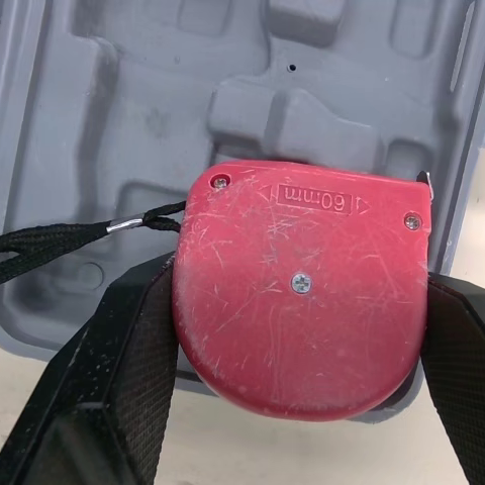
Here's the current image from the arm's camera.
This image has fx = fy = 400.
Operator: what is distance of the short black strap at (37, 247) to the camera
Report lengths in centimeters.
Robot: approx. 9.6 cm
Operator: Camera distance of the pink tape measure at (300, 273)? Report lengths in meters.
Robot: approx. 0.086 m
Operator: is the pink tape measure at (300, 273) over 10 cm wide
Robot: no
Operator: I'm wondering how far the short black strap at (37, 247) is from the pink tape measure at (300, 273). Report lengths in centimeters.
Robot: approx. 6.4 cm
